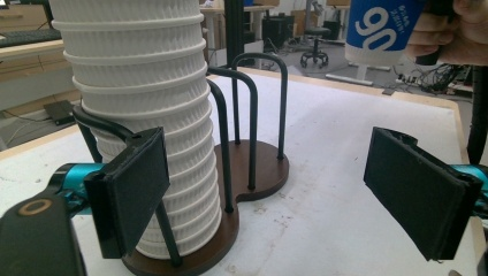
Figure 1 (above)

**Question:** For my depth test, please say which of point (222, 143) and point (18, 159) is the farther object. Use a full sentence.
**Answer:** Seen from the camera, of point (222, 143) and point (18, 159) the further one is point (18, 159).

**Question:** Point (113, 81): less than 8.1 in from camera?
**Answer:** Yes.

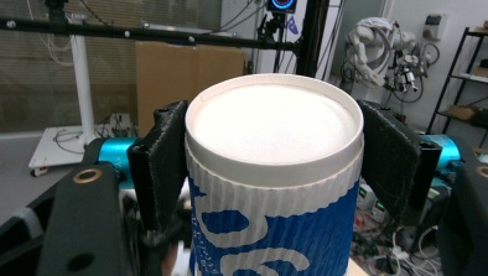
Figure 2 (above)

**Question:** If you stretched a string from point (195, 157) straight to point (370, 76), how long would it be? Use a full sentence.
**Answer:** A straight line from point (195, 157) to point (370, 76) would be 114.5 in long.

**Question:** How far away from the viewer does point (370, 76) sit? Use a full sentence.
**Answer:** The distance between the camera and point (370, 76) comes out to 103.3 in.

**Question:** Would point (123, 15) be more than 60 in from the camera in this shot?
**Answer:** Yes.

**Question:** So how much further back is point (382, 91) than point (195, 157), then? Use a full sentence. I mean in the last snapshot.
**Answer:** With point (195, 157) set to zero depth, point (382, 91) sits at 113.6 in.

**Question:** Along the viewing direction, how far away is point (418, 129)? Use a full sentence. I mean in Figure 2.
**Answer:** Point (418, 129) has a depth from the camera of 120.8 in.

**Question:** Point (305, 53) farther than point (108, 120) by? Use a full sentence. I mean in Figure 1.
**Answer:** The additional distance from the camera to point (305, 53), beyond point (108, 120), is 125.0 in.

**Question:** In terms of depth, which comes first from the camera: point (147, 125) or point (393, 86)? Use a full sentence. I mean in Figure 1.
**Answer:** Weighing point (147, 125) against point (393, 86) for camera distance, the nearer is point (147, 125).

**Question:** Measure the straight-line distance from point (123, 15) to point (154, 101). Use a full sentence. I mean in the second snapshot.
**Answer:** Point (154, 101) lies at a distance from point (123, 15) of about 34.4 in.

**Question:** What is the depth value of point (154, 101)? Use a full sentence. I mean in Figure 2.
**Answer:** The camera depth at point (154, 101) is 72.5 in.

